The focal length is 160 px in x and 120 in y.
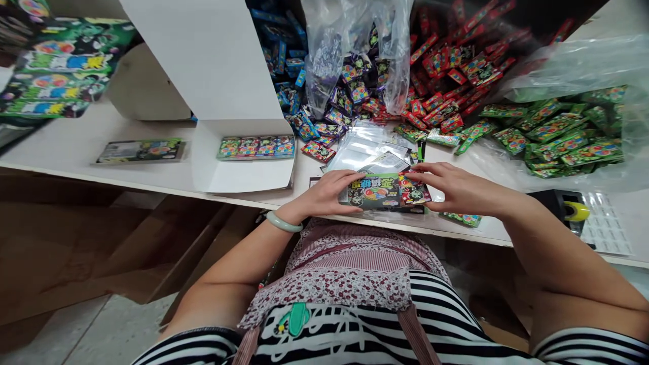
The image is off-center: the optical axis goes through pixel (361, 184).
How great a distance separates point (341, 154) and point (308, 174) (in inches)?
4.16

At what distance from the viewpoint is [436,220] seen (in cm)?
36.7

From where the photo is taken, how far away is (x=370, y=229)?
1.413 feet

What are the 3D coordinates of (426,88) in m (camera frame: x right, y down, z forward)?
(0.165, -0.324, 0.416)

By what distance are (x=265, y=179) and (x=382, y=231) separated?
326 mm

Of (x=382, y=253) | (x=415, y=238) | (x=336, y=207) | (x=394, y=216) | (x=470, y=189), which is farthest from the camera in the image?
(x=415, y=238)

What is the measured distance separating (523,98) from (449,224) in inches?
14.91

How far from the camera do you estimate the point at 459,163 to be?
17.07 inches

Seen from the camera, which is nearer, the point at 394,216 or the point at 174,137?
the point at 394,216

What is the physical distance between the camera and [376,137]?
1.416 feet

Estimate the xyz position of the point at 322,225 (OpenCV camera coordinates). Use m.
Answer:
(-0.112, 0.155, 0.463)

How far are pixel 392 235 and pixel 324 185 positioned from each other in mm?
247

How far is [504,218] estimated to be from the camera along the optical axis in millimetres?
199

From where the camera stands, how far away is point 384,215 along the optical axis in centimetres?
36.9

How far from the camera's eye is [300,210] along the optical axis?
10.88 inches

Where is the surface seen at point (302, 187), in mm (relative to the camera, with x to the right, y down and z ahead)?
(-145, 11, 393)

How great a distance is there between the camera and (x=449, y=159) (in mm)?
433

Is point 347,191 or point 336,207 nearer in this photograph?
point 336,207

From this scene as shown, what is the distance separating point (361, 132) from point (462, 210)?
35.0cm

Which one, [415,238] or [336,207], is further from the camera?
[415,238]

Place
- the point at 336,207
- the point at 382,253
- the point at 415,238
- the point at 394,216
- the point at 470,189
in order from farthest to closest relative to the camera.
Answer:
the point at 415,238 > the point at 394,216 > the point at 382,253 > the point at 336,207 > the point at 470,189

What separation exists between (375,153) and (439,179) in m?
0.215

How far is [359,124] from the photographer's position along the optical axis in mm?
446
